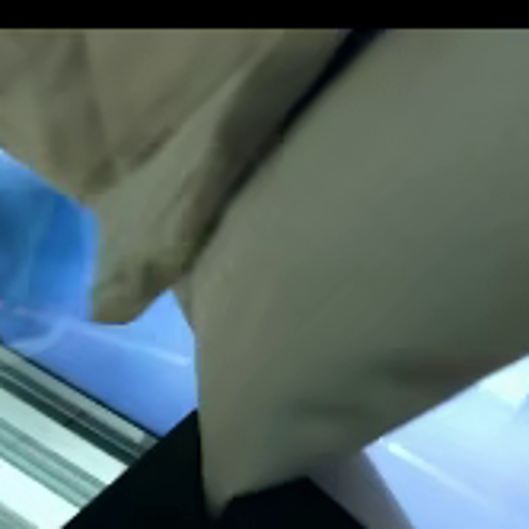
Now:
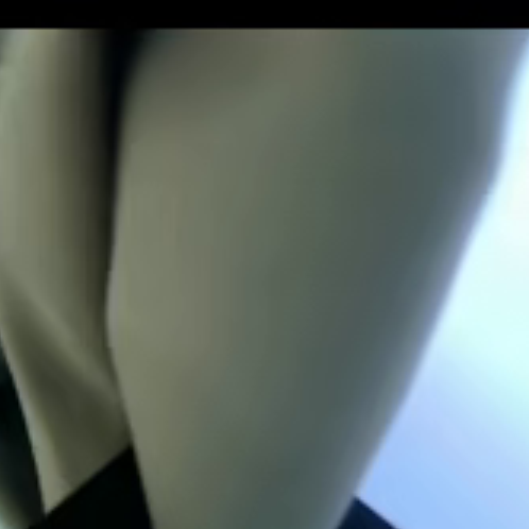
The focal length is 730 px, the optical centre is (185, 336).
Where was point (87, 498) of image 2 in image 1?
on the gripper
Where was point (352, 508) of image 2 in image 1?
on the gripper
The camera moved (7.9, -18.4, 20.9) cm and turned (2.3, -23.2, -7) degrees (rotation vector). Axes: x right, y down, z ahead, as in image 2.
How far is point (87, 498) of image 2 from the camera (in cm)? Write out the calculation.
Same point in image 1: it moves with the camera, so can't triangulate
Depth by eye ≈ 12.0 cm
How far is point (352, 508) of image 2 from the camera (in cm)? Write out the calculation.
Same point in image 1: it moves with the camera, so can't triangulate
Depth by eye ≈ 11.7 cm
